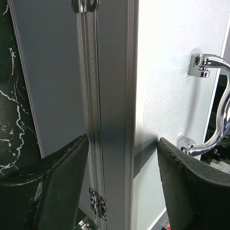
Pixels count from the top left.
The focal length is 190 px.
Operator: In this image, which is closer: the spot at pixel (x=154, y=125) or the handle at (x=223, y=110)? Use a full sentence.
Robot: Out of the spot at pixel (x=154, y=125) and the handle at (x=223, y=110), closest to the camera is the spot at pixel (x=154, y=125).
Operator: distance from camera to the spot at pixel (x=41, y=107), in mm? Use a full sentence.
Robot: The distance between the lens and the spot at pixel (x=41, y=107) is 197 mm.
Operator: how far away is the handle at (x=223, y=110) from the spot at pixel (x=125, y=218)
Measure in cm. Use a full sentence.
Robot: Going straight from the spot at pixel (x=125, y=218) to the handle at (x=223, y=110) covers 13 cm.
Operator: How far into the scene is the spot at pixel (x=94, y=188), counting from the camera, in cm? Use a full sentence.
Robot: From the viewpoint of this photo, the spot at pixel (x=94, y=188) is 18 cm away.
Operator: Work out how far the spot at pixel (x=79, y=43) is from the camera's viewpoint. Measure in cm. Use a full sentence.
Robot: In camera coordinates, the spot at pixel (x=79, y=43) has a depth of 12 cm.
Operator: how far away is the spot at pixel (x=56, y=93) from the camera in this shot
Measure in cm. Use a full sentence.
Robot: The distance from the camera to the spot at pixel (x=56, y=93) is 16 cm.
